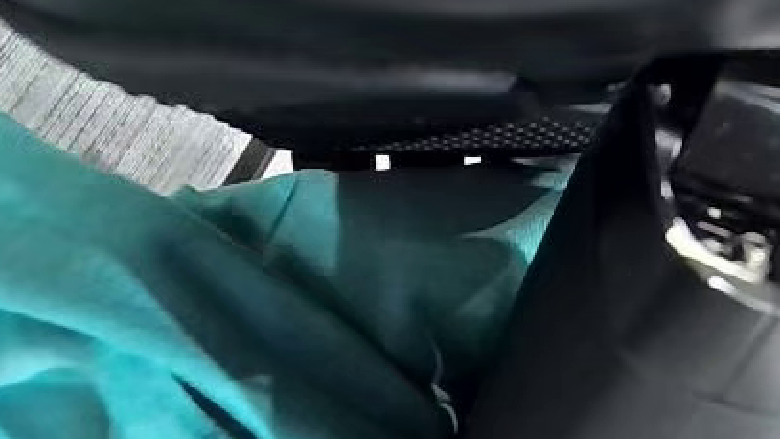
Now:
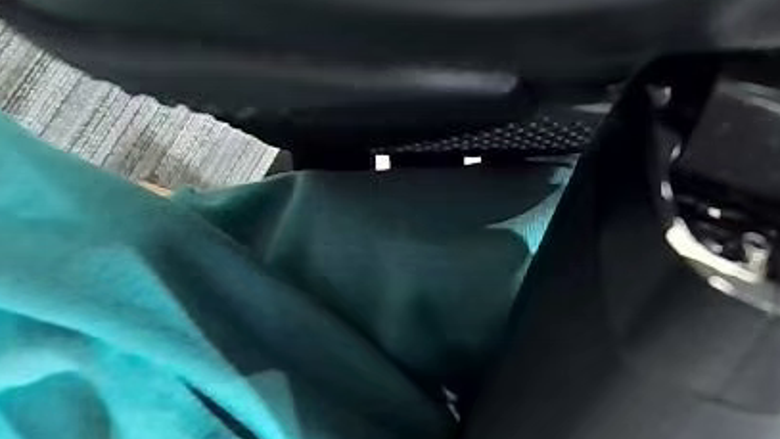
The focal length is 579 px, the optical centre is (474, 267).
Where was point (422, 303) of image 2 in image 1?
moved
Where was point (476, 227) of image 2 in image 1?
moved
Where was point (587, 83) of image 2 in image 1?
on the gripper
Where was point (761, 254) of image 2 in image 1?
on the gripper
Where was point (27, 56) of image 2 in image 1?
out of view
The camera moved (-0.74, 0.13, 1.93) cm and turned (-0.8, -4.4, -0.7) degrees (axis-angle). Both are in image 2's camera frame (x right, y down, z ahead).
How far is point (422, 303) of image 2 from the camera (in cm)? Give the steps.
In image 1: it moved, so can't triangulate
Depth by eye ~ 8.5 cm
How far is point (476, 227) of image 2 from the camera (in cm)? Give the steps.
In image 1: it moved, so can't triangulate
Depth by eye ~ 8.8 cm
